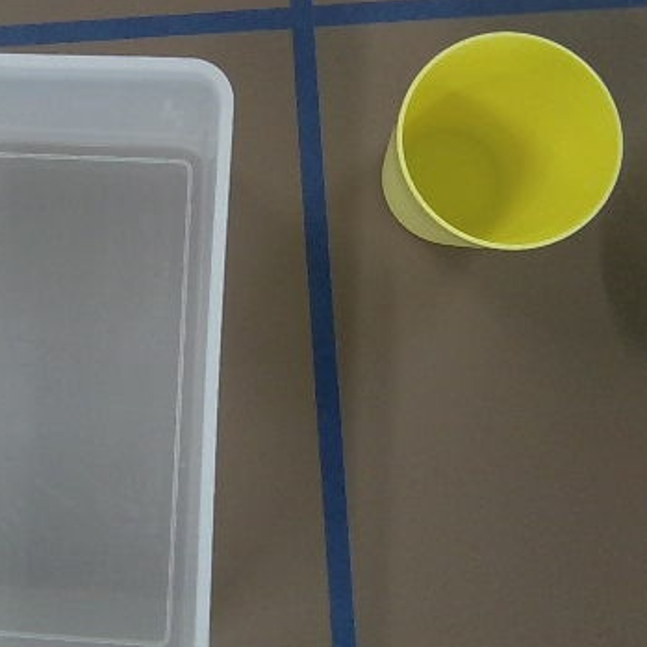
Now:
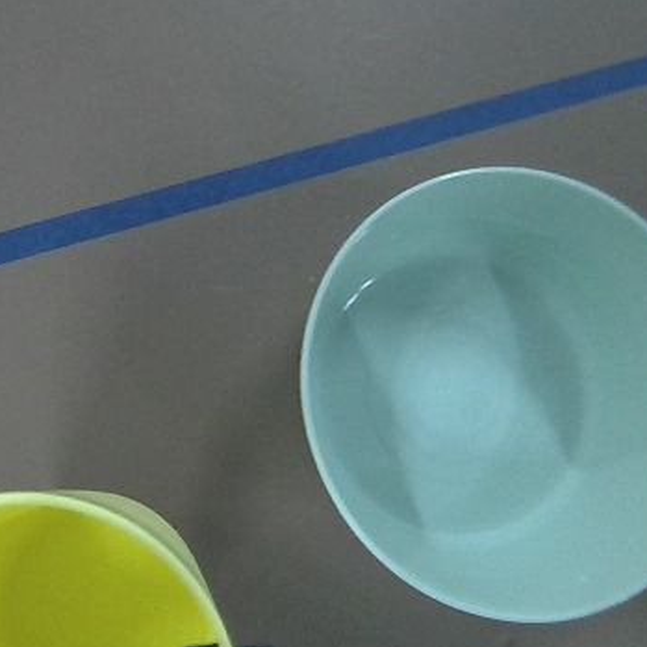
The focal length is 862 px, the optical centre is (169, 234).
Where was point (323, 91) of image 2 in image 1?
out of view
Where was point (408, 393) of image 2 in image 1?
out of view
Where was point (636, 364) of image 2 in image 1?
out of view
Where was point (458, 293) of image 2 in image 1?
out of view
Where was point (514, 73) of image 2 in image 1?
out of view
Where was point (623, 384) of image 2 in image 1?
out of view
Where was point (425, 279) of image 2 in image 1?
out of view
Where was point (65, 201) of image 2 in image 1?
out of view
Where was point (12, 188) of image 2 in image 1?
out of view
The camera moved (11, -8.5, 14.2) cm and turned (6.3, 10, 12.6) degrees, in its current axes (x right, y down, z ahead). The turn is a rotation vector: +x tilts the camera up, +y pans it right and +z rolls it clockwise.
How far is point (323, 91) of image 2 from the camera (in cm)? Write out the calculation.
In image 1: out of view, so can't triangulate
Depth by eye ≈ 28.5 cm
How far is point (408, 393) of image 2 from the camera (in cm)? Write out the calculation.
In image 1: out of view, so can't triangulate
Depth by eye ≈ 26.7 cm
